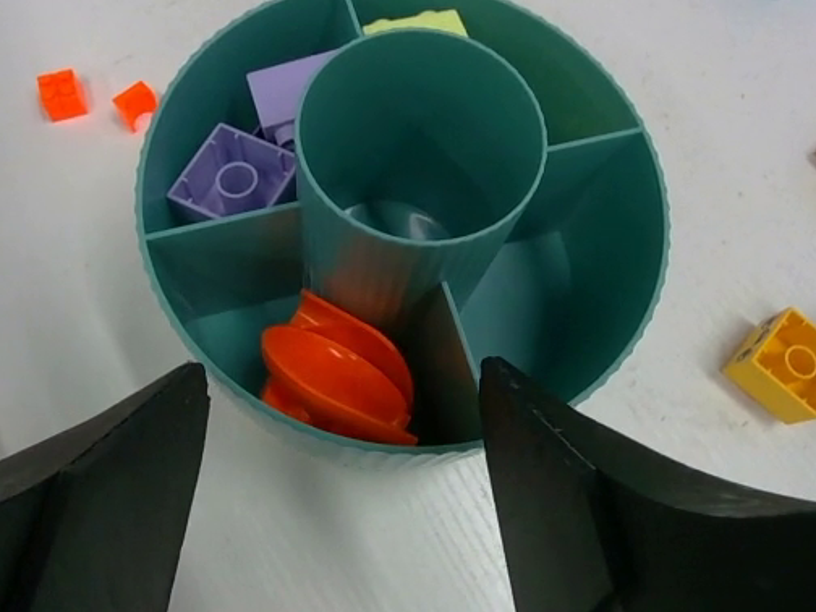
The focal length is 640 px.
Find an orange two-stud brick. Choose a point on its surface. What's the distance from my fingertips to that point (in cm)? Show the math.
Where the fingertips would meet: at (343, 375), depth: about 14.9 cm
Orange two-stud brick: at (62, 97), depth: about 27.7 cm
Forward = object depth - fingertip depth = 27.7 - 14.9 = 12.8 cm
Right of the fingertips: about -12.7 cm
Down from the fingertips: about -10.4 cm
Distance = sqrt(forward^2 + right^2 + down^2) = sqrt(12.8^2 + (-12.7)^2 + (-10.4)^2) = 20.8 cm
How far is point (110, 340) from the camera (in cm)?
25.2
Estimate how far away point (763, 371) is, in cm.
24.2
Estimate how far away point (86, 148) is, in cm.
28.1
